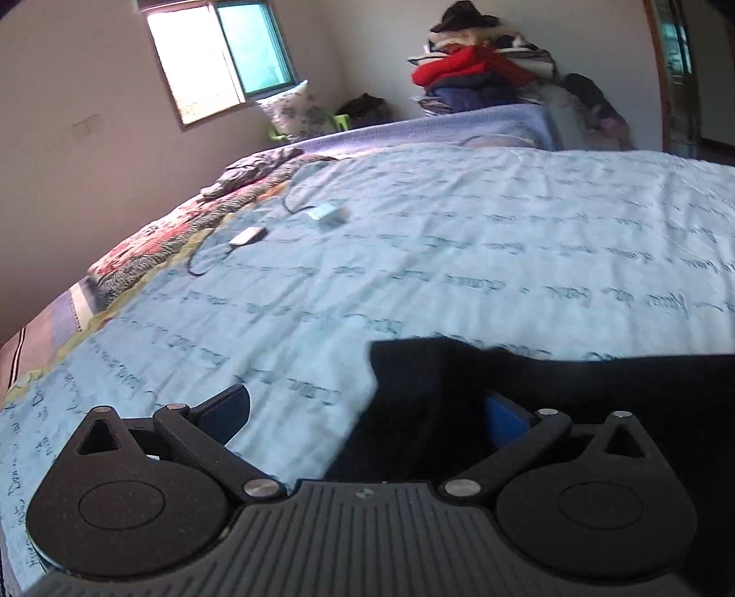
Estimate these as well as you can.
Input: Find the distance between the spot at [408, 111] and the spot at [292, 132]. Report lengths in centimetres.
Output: Straight line: 105.9cm.
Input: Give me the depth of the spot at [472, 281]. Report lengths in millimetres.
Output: It's roughly 266mm from the lens.
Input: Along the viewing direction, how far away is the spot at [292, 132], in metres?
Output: Roughly 2.112m from the viewpoint.
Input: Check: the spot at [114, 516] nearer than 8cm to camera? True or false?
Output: true
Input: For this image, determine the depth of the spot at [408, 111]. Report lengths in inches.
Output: Roughly 99.8in from the viewpoint.
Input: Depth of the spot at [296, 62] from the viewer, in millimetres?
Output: Depth: 2253mm.
